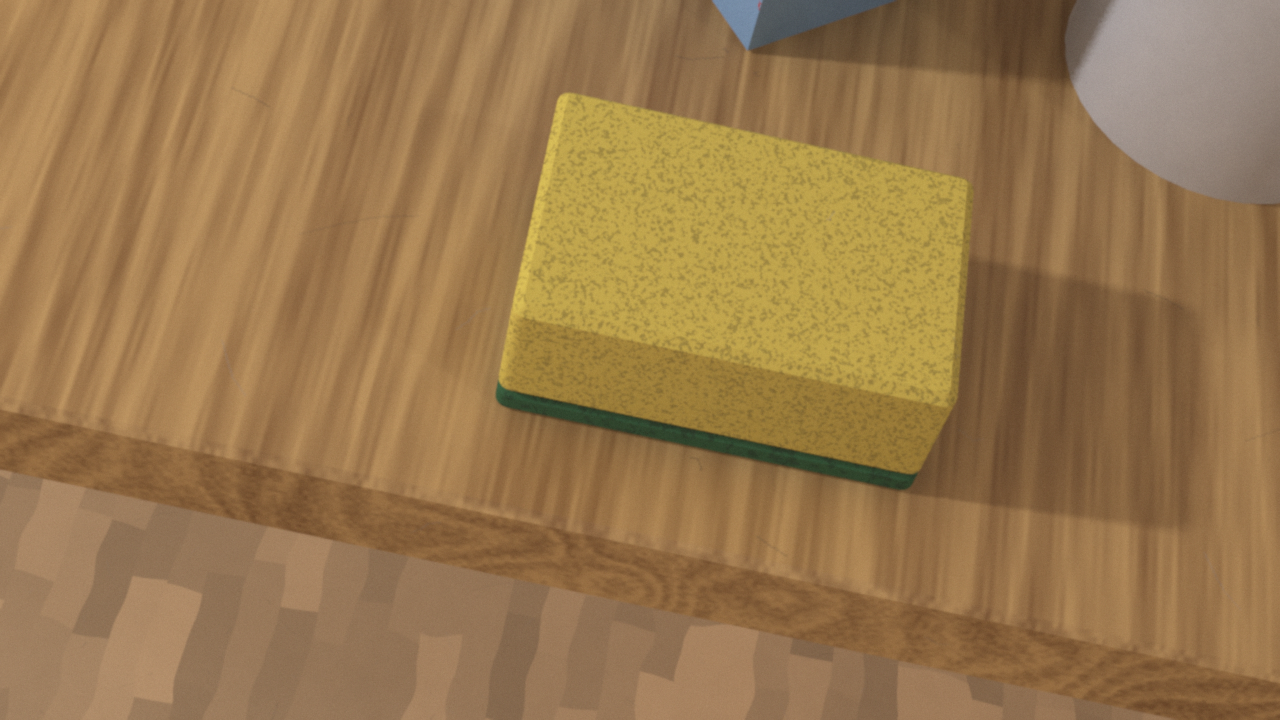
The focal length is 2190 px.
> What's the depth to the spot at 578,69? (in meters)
Close to 0.520 m.
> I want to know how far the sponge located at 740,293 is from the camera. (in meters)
I'd say 0.446 m.
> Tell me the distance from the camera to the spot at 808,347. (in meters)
Maybe 0.441 m.
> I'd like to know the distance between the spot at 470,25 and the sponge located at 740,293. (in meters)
Somewhere around 0.118 m.
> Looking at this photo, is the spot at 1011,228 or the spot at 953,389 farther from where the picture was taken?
The spot at 1011,228 is further.
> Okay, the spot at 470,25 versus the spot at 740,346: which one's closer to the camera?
The spot at 740,346 is the nearer one.
